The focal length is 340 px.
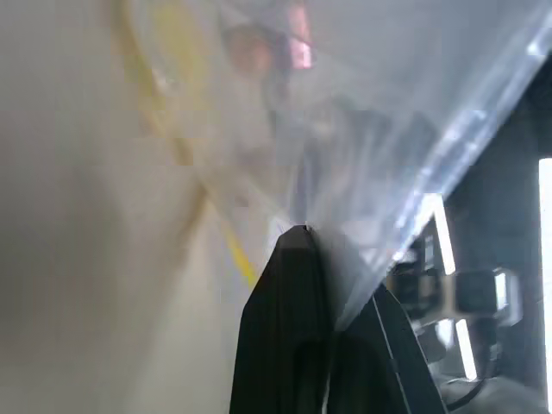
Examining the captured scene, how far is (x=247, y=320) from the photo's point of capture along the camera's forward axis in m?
0.066

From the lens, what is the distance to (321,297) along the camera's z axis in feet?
0.222

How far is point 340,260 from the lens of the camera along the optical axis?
0.073m

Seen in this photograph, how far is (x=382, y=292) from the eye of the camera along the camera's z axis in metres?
0.068

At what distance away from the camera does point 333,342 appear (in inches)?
2.48

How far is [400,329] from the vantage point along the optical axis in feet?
0.203

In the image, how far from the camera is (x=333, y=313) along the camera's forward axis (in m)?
0.065

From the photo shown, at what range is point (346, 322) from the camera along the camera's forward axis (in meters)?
0.062

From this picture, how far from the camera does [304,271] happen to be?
71 millimetres
